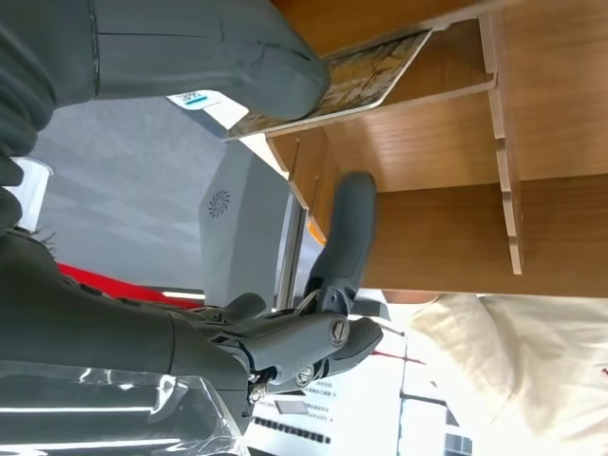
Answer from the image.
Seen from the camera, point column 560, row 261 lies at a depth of 20.3 centimeters.
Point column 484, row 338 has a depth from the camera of 62.2 centimeters.
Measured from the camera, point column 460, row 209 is 23.8 centimeters away.
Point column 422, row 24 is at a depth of 13.6 centimeters.
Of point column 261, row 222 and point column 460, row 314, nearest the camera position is point column 460, row 314.
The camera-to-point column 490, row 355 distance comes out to 61.8 centimeters.
